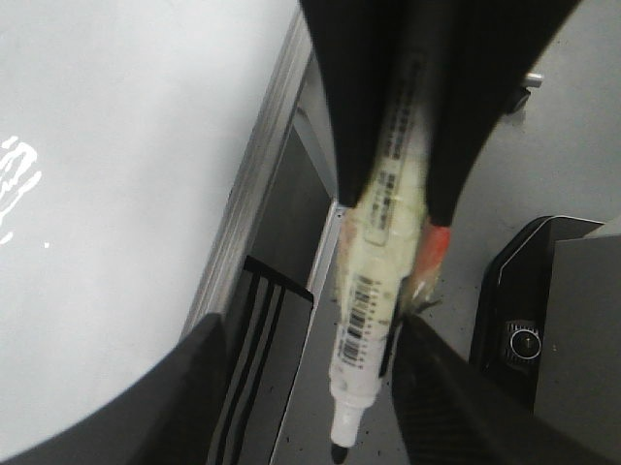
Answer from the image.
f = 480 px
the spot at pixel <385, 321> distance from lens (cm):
11.9
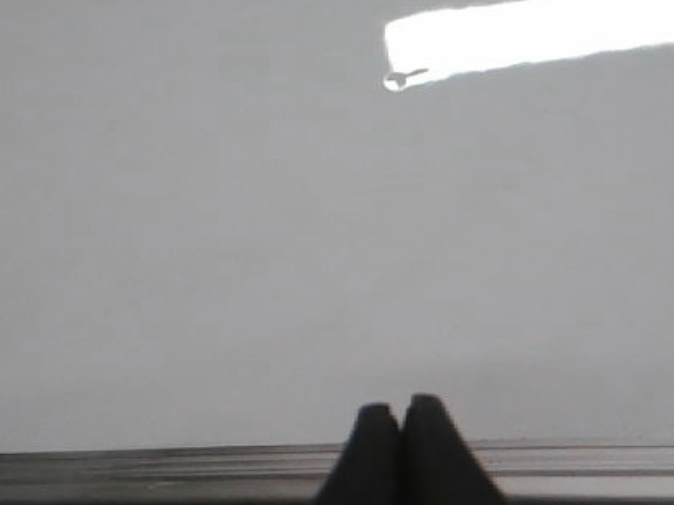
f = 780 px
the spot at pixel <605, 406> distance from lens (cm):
24.3
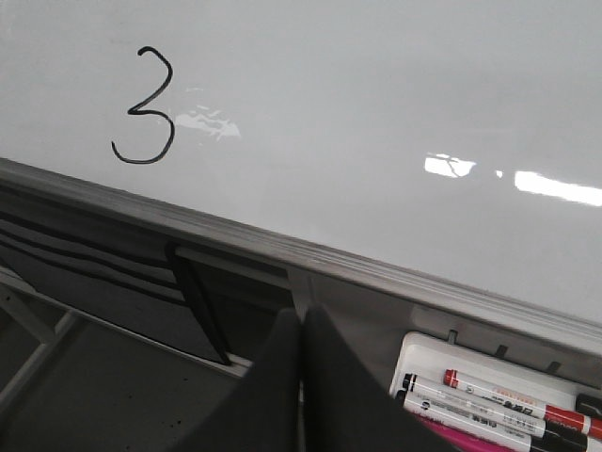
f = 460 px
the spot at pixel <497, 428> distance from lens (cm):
36.0
